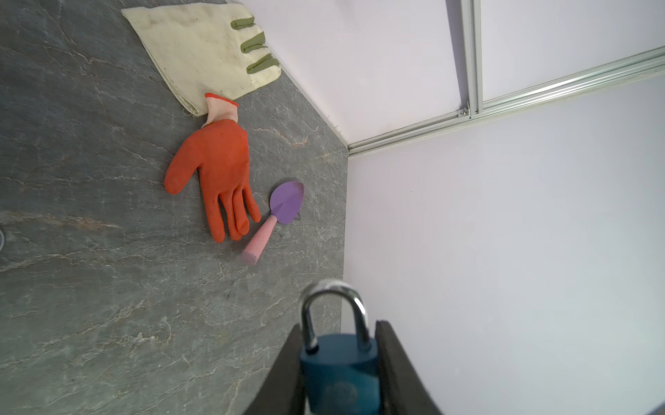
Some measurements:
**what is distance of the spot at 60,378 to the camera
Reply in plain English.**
Roughly 20.4 centimeters from the viewpoint.

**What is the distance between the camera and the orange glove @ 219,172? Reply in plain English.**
34.2 centimeters or so.

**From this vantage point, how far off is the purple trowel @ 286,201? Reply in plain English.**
I'd say 47.5 centimeters.

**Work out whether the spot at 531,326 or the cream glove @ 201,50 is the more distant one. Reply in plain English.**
I'd go with the spot at 531,326.

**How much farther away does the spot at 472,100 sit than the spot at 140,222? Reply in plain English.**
Depth difference is 33.6 centimeters.

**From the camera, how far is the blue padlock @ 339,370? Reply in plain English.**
Looks like 6.8 centimeters.

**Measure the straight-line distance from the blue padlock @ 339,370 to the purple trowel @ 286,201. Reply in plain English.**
About 42.3 centimeters, straight-line.

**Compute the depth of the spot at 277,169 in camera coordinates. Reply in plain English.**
Maybe 47.9 centimeters.

